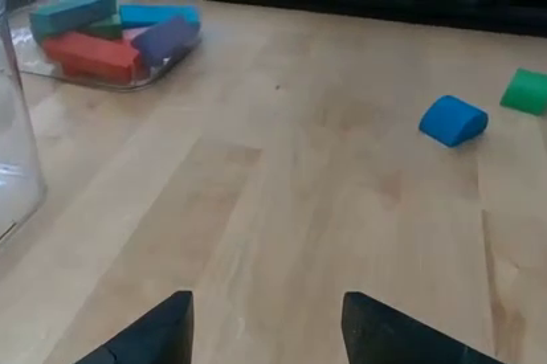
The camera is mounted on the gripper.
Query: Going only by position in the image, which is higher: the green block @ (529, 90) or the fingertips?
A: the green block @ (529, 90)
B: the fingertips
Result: A: the green block @ (529, 90)
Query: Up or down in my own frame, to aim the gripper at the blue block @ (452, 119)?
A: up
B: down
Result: A: up
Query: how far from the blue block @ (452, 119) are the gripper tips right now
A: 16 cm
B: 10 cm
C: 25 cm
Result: C: 25 cm
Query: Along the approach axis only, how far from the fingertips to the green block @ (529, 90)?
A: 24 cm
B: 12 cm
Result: A: 24 cm
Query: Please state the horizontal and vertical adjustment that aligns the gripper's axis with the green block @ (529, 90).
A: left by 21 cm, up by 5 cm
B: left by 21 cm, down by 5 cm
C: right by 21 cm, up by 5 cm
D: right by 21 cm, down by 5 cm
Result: C: right by 21 cm, up by 5 cm
